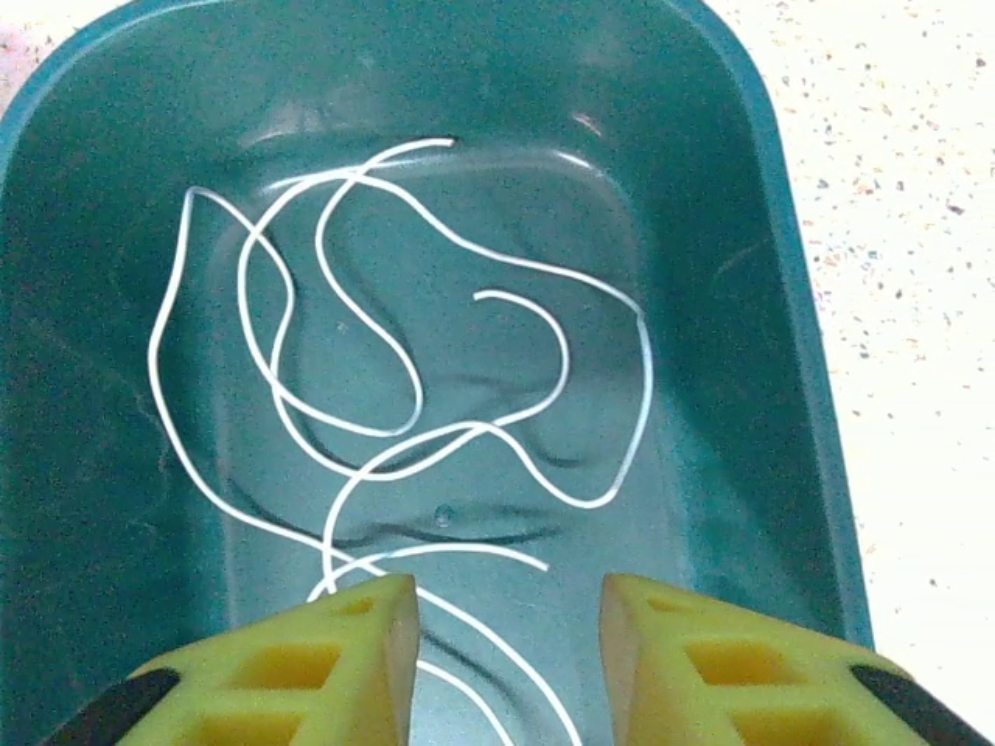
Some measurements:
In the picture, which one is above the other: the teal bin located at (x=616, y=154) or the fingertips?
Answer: The teal bin located at (x=616, y=154).
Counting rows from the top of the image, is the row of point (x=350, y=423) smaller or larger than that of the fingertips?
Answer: Smaller.
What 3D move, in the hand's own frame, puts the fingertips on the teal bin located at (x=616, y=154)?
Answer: Right by 3.0 cm, up by 5.4 cm, forward by 10.8 cm.
